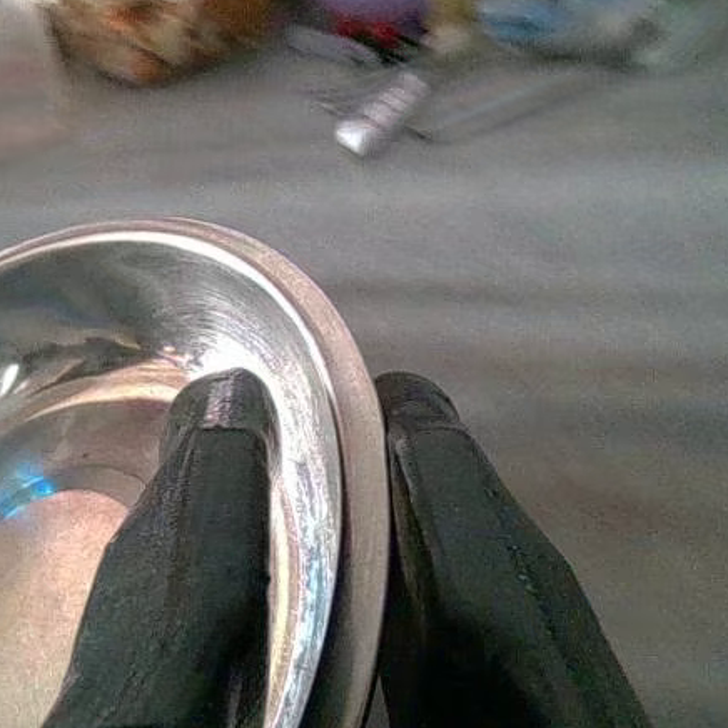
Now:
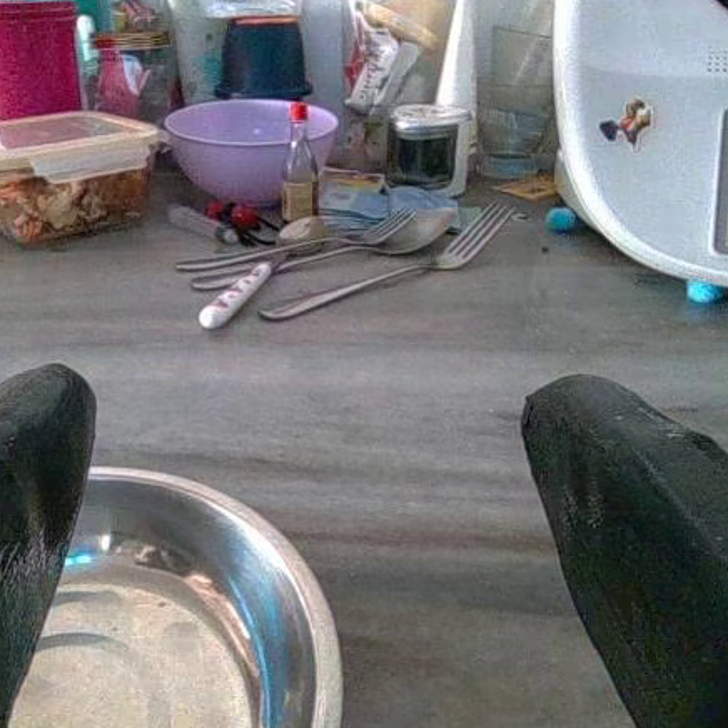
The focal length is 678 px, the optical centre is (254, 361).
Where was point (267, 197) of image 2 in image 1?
[404, 10]
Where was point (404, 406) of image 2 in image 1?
[618, 222]
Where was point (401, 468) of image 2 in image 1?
[627, 290]
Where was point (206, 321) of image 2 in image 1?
[351, 147]
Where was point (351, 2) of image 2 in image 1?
out of view
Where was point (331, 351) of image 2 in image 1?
[509, 167]
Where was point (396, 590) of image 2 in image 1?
[649, 429]
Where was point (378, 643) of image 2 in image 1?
[637, 492]
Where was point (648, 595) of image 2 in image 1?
on the gripper
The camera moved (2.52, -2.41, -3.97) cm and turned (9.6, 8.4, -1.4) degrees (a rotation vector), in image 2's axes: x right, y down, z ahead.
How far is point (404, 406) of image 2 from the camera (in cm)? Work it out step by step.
Same point in image 1: (618, 222)
Lens distortion: small
Without the rotation = (618, 222) rotated by (-9.6, -8.4, 1.4) degrees = (495, 350)
Shift in x = 495 - 404 = 91 px
Pixels from centre = 495 - 254 = 241 px
Depth = (focal length · move right - pixels from centre · move ahead) / shift = (678 · 2.52 - 241 · (-3.97)) / 91 = (1708.56 - (-956.77)) / 91 = 2665.33 / 91 = 29.3 cm
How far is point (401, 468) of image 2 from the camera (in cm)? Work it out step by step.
Same point in image 1: (627, 290)
Lens distortion: small
Without the rotation = (627, 290) rotated by (-9.6, -8.4, 1.4) degrees = (506, 412)
Shift in x = 506 - 401 = 105 px
Pixels from centre = 506 - 254 = 252 px
Depth = (focal length · move right - pixels from centre · move ahead) / shift = (678 · 2.52 - 252 · (-3.97)) / 105 = (1708.56 - (-1000.44)) / 105 = 2709 / 105 = 25.8 cm
